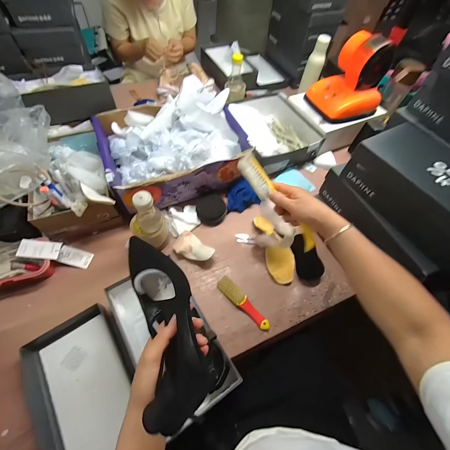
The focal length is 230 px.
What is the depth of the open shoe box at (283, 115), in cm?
82.7
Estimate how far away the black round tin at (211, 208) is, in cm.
68.4
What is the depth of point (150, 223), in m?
0.520
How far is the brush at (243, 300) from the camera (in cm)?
55.6
